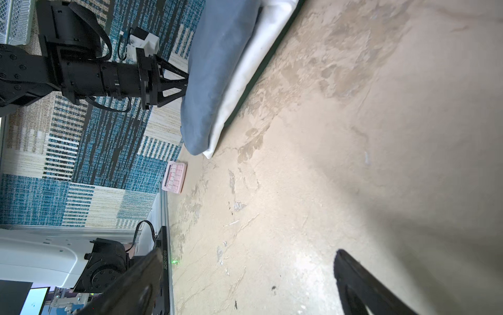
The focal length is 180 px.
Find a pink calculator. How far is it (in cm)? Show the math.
Pixel: (174, 177)
Endpoints: (170, 191), (177, 162)
Apparent size = sqrt((177 - 170)**2 + (191 - 162)**2) = 30 px
Physical size ~ 7.6 cm
Distance = focal length * physical size / apparent size = 180 * 7.6 / 30 = 45.6 cm
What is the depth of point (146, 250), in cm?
54.4
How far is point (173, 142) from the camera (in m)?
0.614
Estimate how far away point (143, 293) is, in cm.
7.9
